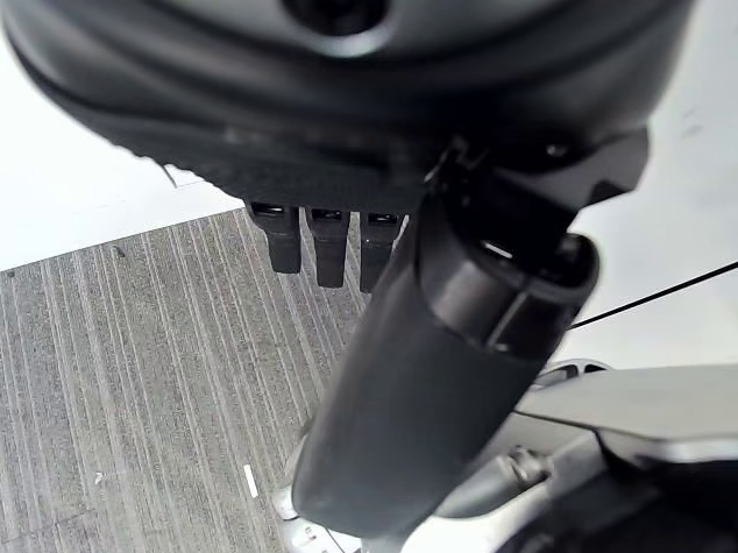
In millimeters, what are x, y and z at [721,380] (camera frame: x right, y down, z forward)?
(76, 22, 71)

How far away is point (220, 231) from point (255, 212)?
64.2 cm

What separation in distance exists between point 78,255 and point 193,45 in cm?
79.6

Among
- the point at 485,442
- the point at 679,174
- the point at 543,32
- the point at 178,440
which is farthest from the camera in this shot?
the point at 178,440

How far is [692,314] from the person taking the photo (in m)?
0.231

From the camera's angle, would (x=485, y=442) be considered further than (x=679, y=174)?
No

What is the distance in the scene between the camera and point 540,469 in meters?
0.068

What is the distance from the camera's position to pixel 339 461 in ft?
0.253

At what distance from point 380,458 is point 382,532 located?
0.128 feet

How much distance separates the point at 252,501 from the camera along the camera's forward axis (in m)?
0.559

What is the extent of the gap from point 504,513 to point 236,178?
0.287 feet

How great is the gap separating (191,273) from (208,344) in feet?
0.454

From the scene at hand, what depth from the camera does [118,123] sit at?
54 mm

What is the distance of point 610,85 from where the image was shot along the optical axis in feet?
0.161

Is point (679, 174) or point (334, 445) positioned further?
point (679, 174)

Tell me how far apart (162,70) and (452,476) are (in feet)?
0.268

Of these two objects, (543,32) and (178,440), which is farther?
(178,440)

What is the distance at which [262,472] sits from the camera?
0.572 metres

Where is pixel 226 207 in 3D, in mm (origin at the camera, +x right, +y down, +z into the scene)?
(-275, -132, 704)

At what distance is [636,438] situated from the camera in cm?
6.3

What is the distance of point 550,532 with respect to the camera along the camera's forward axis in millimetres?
65

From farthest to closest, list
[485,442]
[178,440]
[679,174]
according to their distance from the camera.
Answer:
[178,440] > [679,174] > [485,442]

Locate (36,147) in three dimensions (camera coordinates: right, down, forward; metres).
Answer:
(-0.419, -0.162, 0.466)
